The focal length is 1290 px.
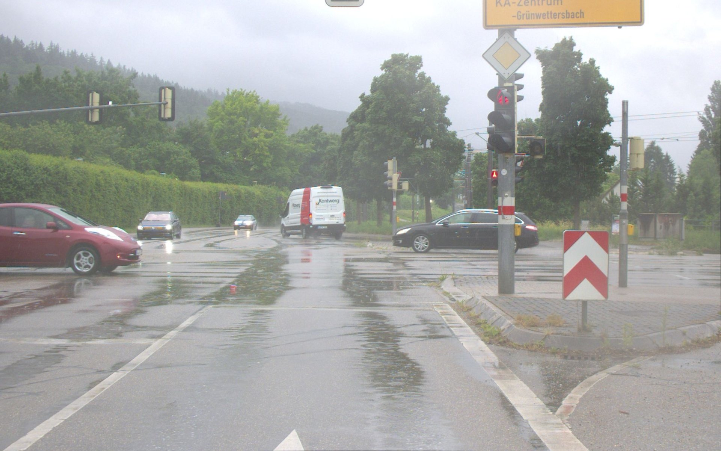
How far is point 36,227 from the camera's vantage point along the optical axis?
1076 inches

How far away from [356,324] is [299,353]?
109 inches

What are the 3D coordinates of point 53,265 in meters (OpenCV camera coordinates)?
(-6.47, 0.95, 27.38)

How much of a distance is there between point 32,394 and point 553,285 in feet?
20.2

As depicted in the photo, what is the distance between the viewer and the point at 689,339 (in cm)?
1401

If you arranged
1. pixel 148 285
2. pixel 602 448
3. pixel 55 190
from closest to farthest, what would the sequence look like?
pixel 602 448 → pixel 148 285 → pixel 55 190

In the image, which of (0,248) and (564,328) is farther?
(0,248)

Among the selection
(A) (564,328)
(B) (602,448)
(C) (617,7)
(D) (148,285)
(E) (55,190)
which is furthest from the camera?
(E) (55,190)

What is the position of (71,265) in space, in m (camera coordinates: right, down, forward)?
(-6.08, 0.94, 27.30)

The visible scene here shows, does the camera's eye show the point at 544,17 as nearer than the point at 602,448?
No

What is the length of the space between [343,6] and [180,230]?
46.1 metres

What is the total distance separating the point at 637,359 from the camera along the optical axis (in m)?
13.5

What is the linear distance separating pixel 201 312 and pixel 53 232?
10.7m

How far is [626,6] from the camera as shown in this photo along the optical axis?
2076 cm

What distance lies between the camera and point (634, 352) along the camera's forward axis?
1351 cm

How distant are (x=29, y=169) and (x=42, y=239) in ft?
121

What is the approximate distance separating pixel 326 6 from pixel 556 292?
28.8 ft

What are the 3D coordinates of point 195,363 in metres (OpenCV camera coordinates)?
(-1.56, 1.35, 12.31)

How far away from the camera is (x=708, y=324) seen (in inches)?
615

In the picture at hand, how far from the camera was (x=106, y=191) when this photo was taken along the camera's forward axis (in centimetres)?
7406

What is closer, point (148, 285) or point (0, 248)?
point (148, 285)

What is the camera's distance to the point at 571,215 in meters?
14.0

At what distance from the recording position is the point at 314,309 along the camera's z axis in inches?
712
